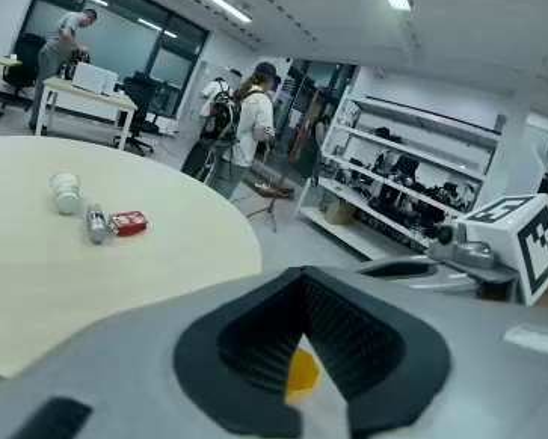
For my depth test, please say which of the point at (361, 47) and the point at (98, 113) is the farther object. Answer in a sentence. It's the point at (98, 113).
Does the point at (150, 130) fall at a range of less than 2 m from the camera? Nope.
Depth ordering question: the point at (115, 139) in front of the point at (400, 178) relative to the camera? Nope.
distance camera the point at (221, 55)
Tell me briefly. Somewhere near 4.33 m.
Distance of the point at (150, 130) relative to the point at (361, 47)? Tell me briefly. Looks like 3.62 m.
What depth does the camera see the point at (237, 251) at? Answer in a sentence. It's 0.67 m away.
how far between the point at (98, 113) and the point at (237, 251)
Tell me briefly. Roughly 4.78 m in a straight line.
